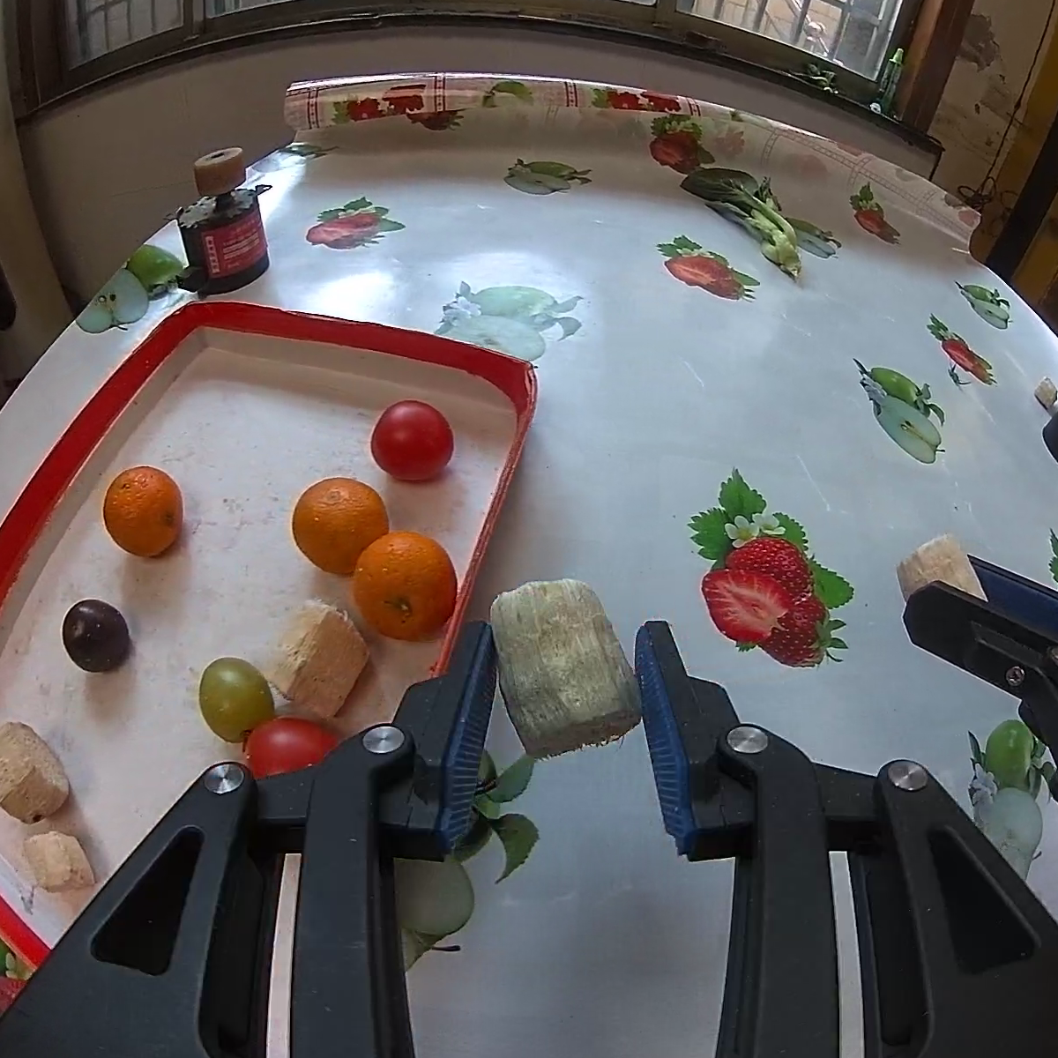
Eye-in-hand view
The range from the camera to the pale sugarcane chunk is 11 centimetres.
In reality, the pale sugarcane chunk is 3 centimetres wide.
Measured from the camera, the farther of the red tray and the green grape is the red tray.
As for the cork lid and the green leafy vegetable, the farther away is the green leafy vegetable.
